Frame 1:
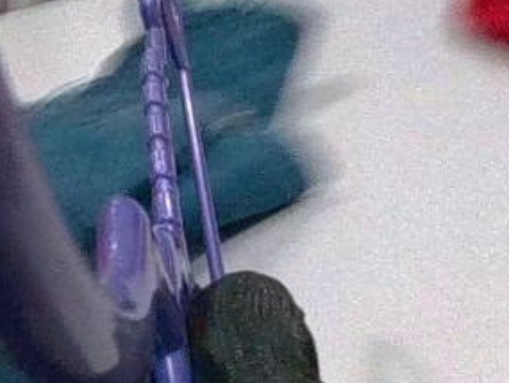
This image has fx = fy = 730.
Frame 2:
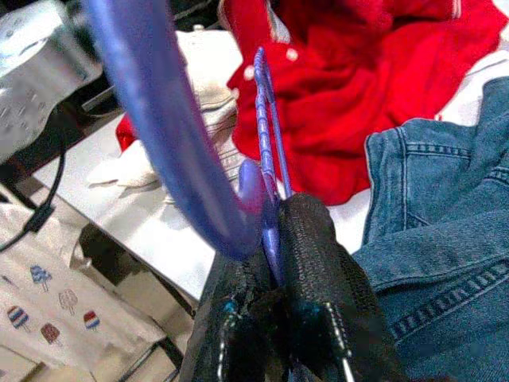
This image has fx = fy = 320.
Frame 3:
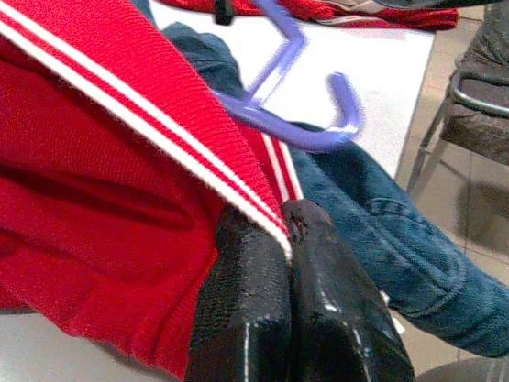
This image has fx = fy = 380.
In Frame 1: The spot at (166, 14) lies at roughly 6.8 inches from the camera.
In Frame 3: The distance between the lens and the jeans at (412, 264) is 6.4 inches.
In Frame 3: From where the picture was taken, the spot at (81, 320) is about 5.7 inches away.
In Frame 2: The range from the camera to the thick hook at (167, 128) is 1.7 inches.
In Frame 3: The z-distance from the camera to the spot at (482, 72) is 41.4 inches.
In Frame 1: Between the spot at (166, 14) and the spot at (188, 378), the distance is 4.6 inches.
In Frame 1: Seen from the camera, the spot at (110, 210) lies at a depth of 3.3 inches.
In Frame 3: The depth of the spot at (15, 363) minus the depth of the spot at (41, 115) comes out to 2.1 inches.
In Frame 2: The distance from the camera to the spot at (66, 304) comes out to 30.9 inches.
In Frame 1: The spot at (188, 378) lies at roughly 2.9 inches from the camera.
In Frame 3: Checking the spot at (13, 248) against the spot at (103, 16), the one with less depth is the spot at (103, 16).
